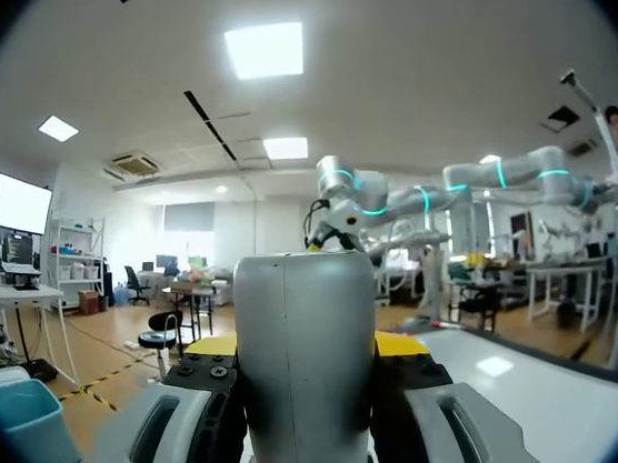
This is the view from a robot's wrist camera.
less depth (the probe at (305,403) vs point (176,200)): probe at (305,403)
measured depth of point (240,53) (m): 1.4
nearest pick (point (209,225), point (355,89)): point (355,89)
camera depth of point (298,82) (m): 1.9
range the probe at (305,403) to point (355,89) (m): 2.5
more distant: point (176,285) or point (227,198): point (227,198)
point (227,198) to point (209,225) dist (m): 0.7
